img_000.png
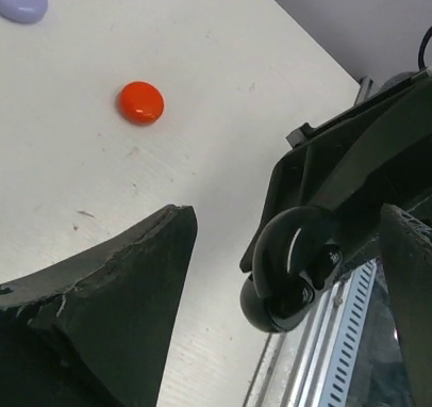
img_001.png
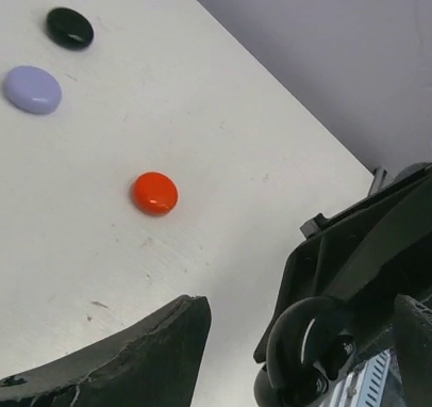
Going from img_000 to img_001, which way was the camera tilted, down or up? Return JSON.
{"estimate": "up"}
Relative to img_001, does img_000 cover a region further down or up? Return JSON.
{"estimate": "down"}
